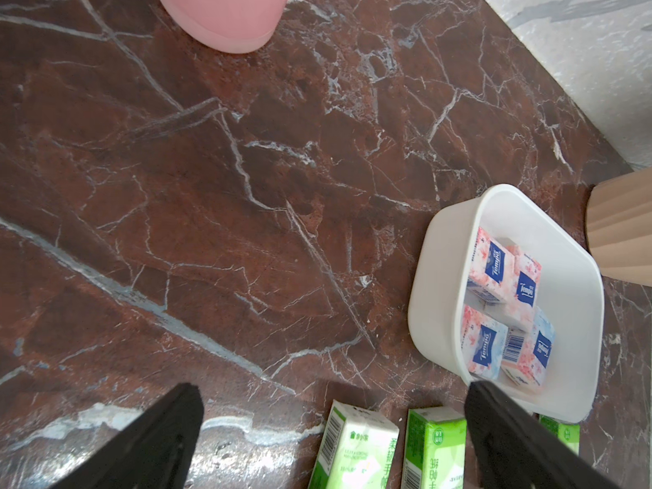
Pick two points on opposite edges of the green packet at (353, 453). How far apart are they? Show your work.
Physical size ≈ 5.5 cm
Edges: (321, 444), (391, 464)
Size in pixels = √((391 − 321)² + (464 − 444)²) = 73 px
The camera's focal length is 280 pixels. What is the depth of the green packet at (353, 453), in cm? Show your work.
Distance from the camera = focal length × physical size ÷ size in pixels = 280 × 5.5 ÷ 73 = 21.1 cm
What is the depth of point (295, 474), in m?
0.204
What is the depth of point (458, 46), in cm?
32.1
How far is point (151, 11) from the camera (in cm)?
17.5
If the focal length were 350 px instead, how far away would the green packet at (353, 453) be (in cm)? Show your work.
Distance from the camera = focal length × physical size ÷ size in pixels = 350 × 5.5 ÷ 73 = 26.4 cm
